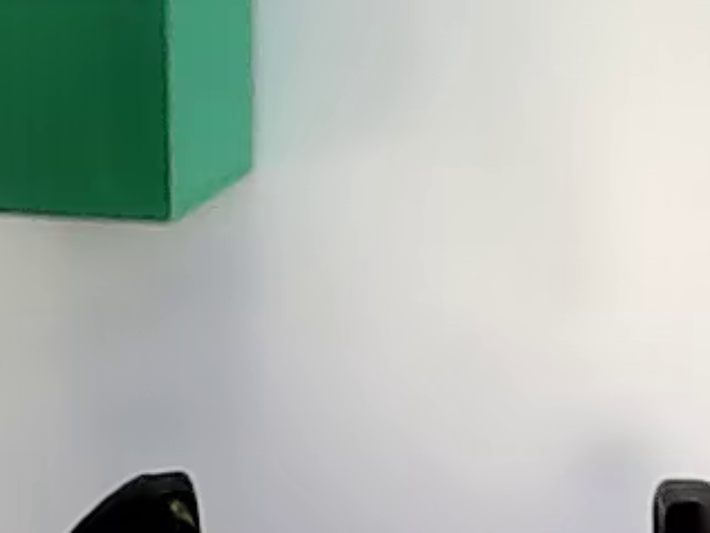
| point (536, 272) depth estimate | 13.1 centimetres |
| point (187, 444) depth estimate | 15.0 centimetres |
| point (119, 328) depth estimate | 14.9 centimetres |
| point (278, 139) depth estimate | 13.5 centimetres |
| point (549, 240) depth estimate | 13.0 centimetres |
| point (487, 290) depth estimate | 13.3 centimetres |
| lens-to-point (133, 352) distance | 15.0 centimetres |
